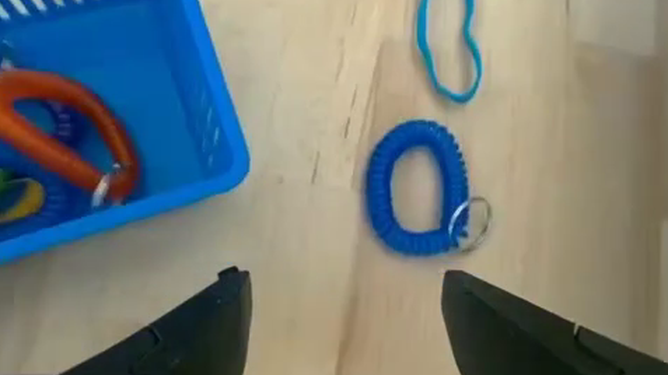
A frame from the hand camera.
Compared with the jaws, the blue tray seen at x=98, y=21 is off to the left.
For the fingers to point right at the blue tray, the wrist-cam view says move up.
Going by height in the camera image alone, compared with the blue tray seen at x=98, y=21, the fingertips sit lower.
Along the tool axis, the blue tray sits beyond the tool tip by 104 millimeters.
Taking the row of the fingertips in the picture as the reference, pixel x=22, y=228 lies above it.
